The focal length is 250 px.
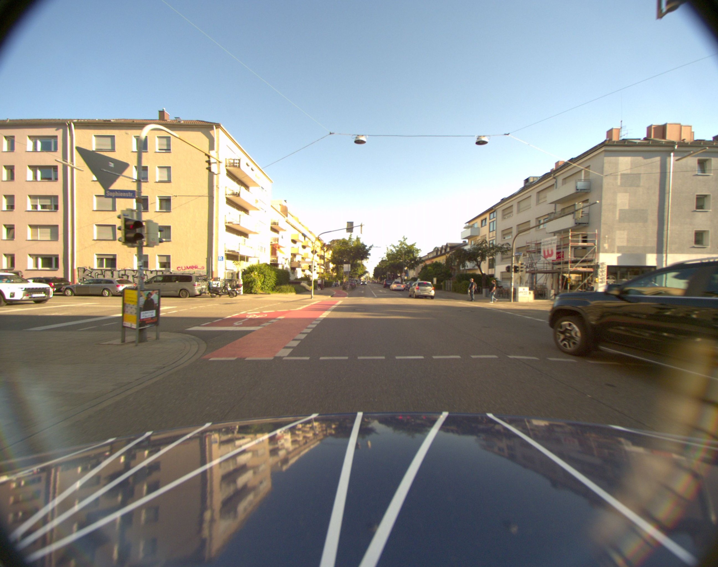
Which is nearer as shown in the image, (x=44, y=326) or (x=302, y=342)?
(x=302, y=342)

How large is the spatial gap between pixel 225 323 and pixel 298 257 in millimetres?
46083

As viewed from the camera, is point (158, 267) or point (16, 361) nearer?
point (16, 361)

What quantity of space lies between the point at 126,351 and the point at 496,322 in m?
11.0

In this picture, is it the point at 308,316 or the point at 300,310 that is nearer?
the point at 308,316

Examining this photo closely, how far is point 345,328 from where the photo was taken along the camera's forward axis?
815cm

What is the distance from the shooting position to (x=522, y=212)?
98.4 ft

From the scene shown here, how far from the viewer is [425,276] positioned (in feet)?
153

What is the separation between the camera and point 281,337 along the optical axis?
7054mm

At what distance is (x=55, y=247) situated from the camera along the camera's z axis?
2364 cm

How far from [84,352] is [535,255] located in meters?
33.9

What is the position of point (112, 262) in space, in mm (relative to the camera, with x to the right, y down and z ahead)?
(-23436, -2247, 23820)

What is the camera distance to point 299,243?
54.6 metres

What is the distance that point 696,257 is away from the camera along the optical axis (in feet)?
65.3

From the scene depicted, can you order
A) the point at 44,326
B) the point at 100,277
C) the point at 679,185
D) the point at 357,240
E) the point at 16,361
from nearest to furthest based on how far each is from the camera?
the point at 16,361 → the point at 44,326 → the point at 679,185 → the point at 100,277 → the point at 357,240

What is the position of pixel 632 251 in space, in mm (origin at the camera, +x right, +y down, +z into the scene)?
(21561, -2749, 19968)

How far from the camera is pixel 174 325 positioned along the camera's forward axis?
8.81 m

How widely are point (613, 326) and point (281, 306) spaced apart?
13.8 meters

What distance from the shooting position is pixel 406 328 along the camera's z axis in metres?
7.89

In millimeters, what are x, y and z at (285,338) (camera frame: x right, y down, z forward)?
(-2072, 1440, 6968)

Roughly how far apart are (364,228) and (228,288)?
11.7m

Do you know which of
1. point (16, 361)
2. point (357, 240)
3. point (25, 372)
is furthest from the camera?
point (357, 240)

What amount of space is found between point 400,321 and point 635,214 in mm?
23787
